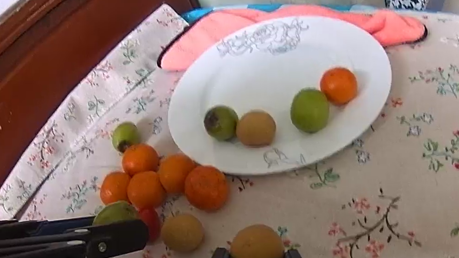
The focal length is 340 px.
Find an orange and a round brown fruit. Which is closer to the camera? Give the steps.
Orange: pixel (207, 187), depth ≈ 23.6 cm
Round brown fruit: pixel (258, 249), depth ≈ 13.8 cm
Depths: 13.8 < 23.6
Closer: round brown fruit
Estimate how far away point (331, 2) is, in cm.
42.2
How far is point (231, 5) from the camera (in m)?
0.518
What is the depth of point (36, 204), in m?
0.336
